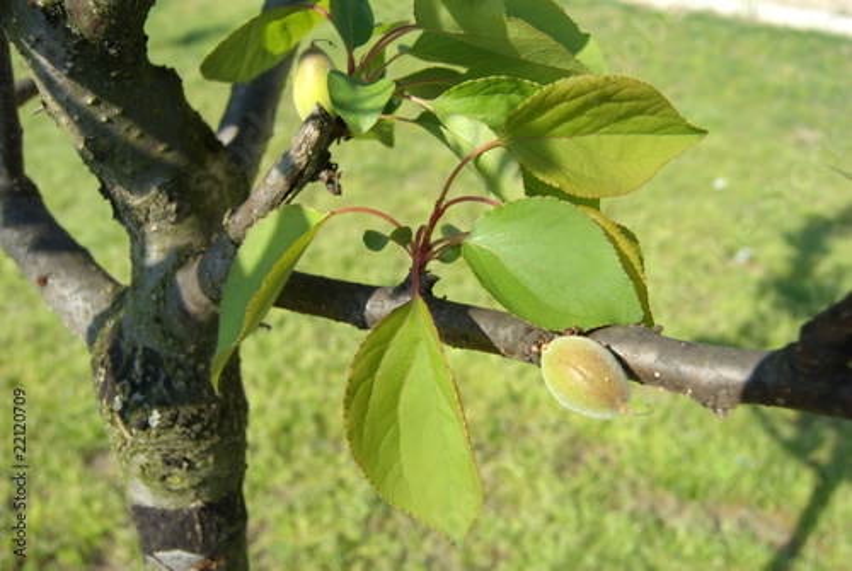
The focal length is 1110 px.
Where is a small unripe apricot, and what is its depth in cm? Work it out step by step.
Pixel: (585, 377)
Edges: (546, 345), (631, 411)
Size in pixels = √((631 − 546)² + (411 − 345)²) = 108 px
Physical size ≈ 2.4 cm
Distance = focal length × physical size ÷ size in pixels = 1110 × 2.4 ÷ 108 = 24.7 cm
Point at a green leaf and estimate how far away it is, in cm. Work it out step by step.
Pixel: (413, 423)
Edges: (384, 319), (454, 544)
Size in pixels = √((454 − 384)² + (544 − 319)²) = 236 px
Physical size ≈ 5.1 cm
Distance = focal length × physical size ÷ size in pixels = 1110 × 5.1 ÷ 236 = 24.0 cm
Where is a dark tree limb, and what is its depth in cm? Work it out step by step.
Pixel: (261, 205)
Edges: (186, 299), (331, 120)
Size in pixels = √((331 − 186)² + (299 − 120)²) = 230 px
Physical size ≈ 5.5 cm
Distance = focal length × physical size ÷ size in pixels = 1110 × 5.5 ÷ 230 = 26.5 cm
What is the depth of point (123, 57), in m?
0.301
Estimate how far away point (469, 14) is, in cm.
25.7
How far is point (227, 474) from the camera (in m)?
0.346
